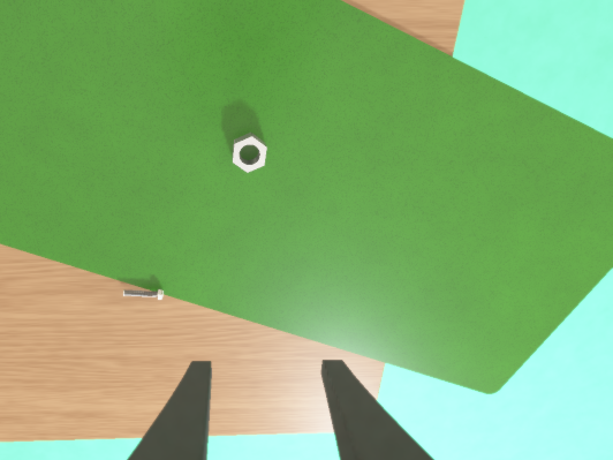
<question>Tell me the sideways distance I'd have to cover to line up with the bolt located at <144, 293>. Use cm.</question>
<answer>9.6 centimeters left.</answer>
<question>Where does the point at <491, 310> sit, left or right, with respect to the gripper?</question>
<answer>Right.</answer>
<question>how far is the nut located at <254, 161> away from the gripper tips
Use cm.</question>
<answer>23.9 centimeters.</answer>
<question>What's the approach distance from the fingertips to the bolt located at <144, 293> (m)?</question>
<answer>0.244 meters.</answer>
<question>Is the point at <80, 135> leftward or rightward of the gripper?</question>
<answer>Left.</answer>
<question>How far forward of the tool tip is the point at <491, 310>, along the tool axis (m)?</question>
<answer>0.260 meters.</answer>
